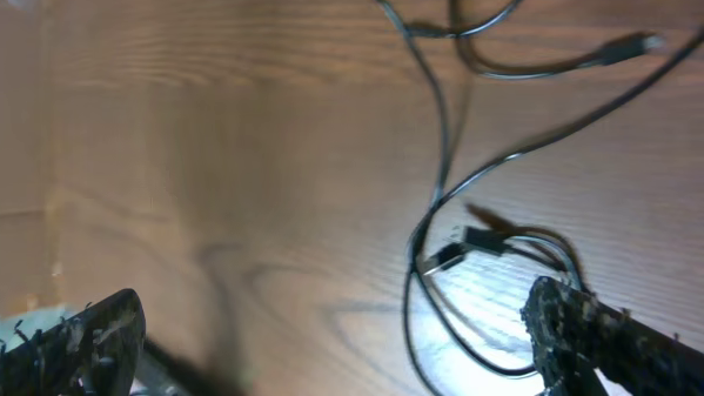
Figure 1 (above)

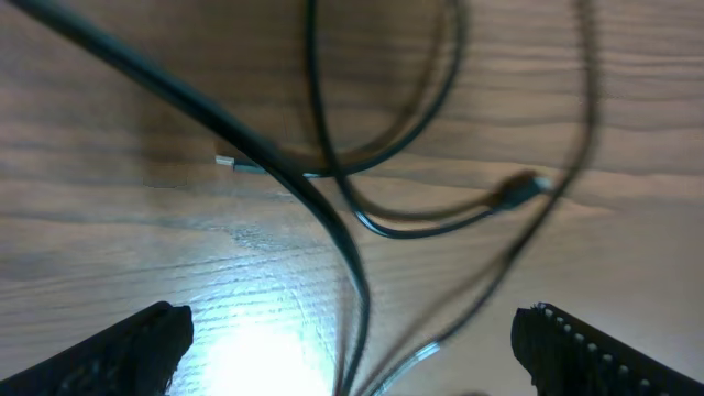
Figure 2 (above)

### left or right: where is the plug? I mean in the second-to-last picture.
right

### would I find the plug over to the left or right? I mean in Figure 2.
right

